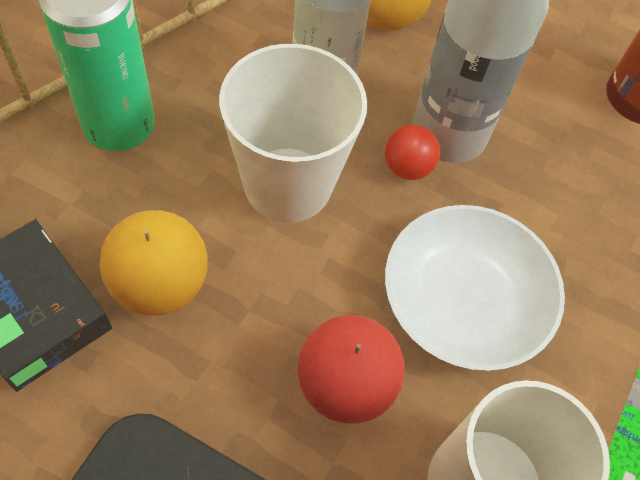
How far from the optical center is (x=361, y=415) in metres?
0.438

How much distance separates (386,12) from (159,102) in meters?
0.188

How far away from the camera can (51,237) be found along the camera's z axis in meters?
0.519

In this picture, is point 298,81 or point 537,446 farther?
point 298,81

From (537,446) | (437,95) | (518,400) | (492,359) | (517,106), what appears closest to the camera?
(518,400)

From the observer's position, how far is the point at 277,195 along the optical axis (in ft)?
1.625

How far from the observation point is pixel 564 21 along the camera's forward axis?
0.651 meters

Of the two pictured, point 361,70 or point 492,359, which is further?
point 361,70

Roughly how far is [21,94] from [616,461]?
120.4 cm

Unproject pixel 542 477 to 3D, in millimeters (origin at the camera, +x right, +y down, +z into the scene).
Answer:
(134, 143, 456)

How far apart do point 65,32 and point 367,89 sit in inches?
9.54

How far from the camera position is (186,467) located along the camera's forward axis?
0.445 meters

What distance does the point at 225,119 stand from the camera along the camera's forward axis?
45.7cm

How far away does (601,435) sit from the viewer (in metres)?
0.381

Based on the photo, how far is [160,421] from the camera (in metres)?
0.456

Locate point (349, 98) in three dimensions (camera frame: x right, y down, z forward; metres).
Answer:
(0.019, -0.092, 0.492)

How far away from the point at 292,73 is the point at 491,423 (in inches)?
10.10

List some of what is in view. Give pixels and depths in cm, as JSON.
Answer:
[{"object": "cup", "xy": [291, 122], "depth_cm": 54.2}, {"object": "bowl", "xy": [474, 287], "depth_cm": 52.0}]
